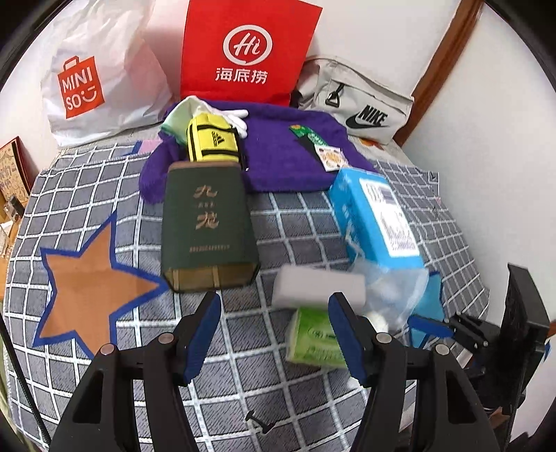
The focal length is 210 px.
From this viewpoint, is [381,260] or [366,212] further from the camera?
[366,212]

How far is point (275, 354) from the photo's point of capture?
18.4cm

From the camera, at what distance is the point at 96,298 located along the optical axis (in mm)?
155

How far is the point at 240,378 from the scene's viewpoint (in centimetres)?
16.4

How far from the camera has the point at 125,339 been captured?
0.15 m

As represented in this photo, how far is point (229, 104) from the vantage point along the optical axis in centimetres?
33.5

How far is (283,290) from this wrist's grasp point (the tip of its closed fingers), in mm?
41

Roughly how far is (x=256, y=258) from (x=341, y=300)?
0.08 m

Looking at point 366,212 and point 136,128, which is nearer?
point 366,212

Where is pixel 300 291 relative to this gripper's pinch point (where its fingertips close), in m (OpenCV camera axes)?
(0.021, 0.006, 0.041)

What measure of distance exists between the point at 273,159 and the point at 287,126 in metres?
0.13

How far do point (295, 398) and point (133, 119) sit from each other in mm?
452

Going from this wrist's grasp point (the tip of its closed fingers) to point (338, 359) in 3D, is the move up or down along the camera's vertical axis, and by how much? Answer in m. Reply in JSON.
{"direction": "down", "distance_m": 0.074}

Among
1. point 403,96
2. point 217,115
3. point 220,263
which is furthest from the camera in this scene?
point 403,96

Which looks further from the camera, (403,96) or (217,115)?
(403,96)

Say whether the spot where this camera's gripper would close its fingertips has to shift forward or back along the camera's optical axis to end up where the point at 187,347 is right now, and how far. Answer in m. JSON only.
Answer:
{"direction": "back", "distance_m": 0.061}

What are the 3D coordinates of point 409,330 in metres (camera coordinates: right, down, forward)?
(0.187, 0.122, 0.234)

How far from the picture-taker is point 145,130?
0.30 meters

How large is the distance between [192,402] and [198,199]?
18.3 cm

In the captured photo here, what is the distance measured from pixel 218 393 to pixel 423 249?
37.0 cm

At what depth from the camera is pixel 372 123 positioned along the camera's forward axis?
43.0cm

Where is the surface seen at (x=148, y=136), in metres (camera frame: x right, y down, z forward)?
(-0.219, -0.183, 0.290)

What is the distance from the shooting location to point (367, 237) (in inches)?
8.89

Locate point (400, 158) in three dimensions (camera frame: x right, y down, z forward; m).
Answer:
(0.368, -0.245, 0.512)

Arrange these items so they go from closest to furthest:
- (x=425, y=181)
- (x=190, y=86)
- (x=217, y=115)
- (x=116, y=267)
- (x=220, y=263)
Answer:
(x=220, y=263), (x=116, y=267), (x=217, y=115), (x=190, y=86), (x=425, y=181)

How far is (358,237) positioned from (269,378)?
185 mm

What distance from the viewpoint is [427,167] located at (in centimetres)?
57.6
